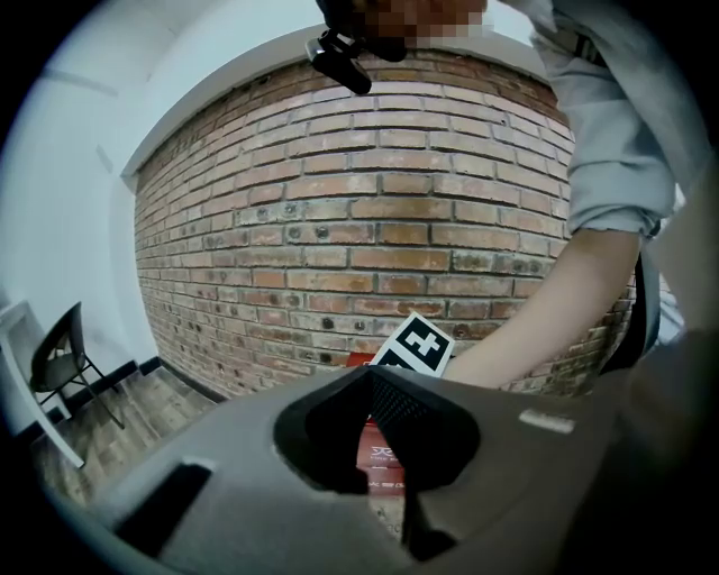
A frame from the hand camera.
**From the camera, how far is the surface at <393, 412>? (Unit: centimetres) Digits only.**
7.9

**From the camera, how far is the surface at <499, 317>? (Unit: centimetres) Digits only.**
38.4

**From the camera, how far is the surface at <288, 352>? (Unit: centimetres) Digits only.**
49.8

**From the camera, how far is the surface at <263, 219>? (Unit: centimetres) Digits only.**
41.6

